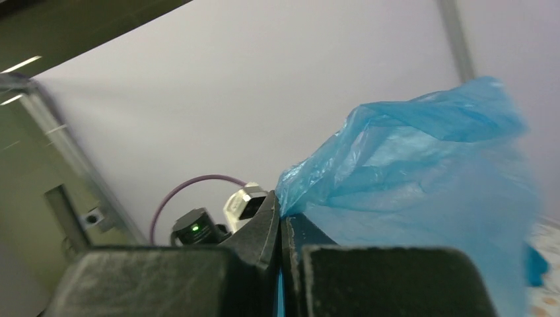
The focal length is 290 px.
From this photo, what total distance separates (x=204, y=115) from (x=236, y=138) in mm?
102

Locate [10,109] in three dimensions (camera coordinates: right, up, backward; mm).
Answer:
(-648, 124, -674)

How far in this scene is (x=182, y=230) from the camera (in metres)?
0.401

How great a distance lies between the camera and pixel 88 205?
2.469ft

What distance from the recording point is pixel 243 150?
76.7 cm

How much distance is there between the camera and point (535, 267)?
673 mm

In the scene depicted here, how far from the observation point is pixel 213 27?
69.5 centimetres

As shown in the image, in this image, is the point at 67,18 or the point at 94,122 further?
the point at 67,18

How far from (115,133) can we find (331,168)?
74.0 centimetres

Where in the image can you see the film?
[423, 185]

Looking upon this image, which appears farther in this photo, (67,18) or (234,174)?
(67,18)

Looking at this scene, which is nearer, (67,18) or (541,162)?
(541,162)

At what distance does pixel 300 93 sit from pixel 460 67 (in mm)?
455

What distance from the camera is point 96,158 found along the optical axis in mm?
732

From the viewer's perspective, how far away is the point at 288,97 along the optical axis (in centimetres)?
75.1

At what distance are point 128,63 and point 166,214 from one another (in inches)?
15.81

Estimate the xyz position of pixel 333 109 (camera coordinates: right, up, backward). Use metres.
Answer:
(0.136, 0.142, -0.771)

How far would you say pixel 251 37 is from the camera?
2.332 feet
